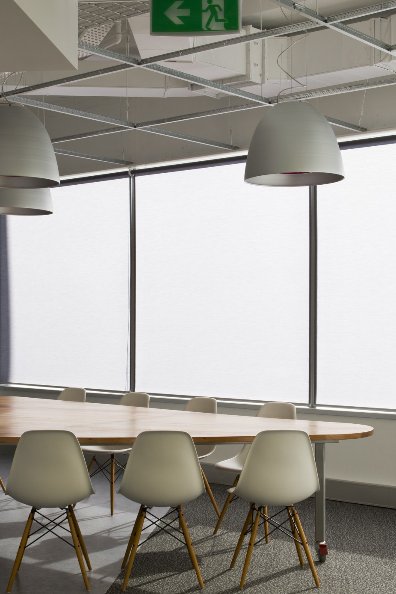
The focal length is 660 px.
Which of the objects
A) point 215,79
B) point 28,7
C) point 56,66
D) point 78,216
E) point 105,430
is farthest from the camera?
point 78,216

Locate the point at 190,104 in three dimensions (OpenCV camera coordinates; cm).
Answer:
(-9, -209, 733)

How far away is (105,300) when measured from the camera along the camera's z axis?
8.02m

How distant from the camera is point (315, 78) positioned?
6.02 m

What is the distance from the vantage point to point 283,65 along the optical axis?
6096mm

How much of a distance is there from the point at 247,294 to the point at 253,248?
1.58 feet

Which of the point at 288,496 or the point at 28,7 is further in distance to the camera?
the point at 288,496

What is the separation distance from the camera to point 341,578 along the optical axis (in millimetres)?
4194

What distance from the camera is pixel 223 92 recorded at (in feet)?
19.4

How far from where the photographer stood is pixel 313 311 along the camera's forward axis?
6.64 m

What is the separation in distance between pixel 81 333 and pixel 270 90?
3.70 metres

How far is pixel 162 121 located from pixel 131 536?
4.14 m

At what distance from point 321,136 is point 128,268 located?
426 centimetres

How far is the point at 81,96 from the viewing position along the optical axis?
7595 millimetres

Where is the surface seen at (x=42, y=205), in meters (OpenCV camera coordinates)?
(-1.19, -0.70, 5.13)

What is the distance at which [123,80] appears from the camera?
21.6ft

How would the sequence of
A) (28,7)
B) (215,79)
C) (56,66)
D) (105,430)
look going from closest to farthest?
1. (28,7)
2. (56,66)
3. (105,430)
4. (215,79)

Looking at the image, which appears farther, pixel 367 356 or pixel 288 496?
pixel 367 356

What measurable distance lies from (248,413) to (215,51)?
3497 millimetres

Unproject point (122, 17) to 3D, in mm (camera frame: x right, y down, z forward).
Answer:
(-618, -2289, 5540)

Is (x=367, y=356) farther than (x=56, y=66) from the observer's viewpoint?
Yes

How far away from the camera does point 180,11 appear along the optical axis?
3.40 metres

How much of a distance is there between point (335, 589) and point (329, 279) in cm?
327
